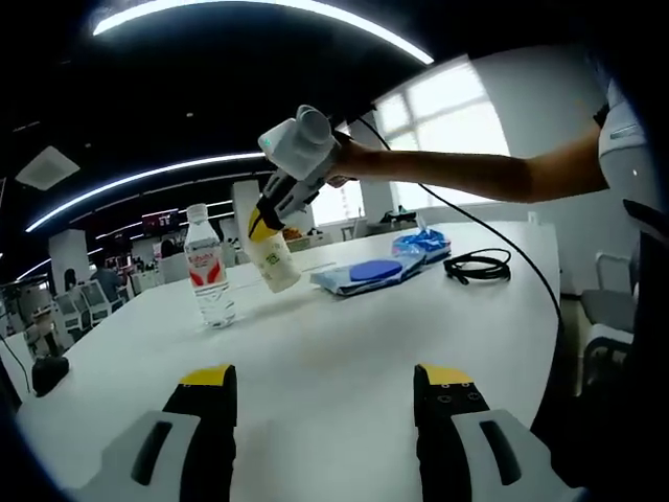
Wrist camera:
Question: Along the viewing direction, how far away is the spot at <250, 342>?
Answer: Roughly 23.7cm.

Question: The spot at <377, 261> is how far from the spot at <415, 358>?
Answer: Looks like 32.2cm.

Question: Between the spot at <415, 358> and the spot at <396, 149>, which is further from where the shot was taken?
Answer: The spot at <396, 149> lies farther out.

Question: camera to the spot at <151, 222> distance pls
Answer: 295.1cm from the camera.

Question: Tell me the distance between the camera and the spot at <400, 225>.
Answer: About 258.3cm from the camera.

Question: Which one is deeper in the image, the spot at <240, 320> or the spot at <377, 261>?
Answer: The more distant is the spot at <377, 261>.

